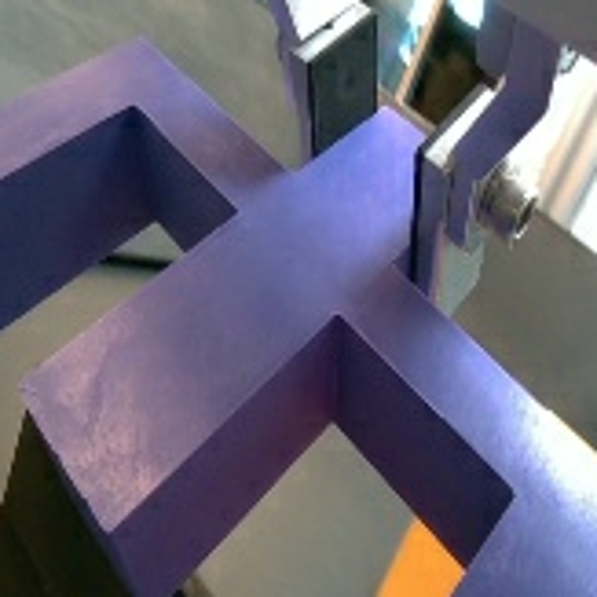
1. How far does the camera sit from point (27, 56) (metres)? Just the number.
0.353
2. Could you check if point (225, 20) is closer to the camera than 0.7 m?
yes
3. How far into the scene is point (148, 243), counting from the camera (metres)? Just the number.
0.396
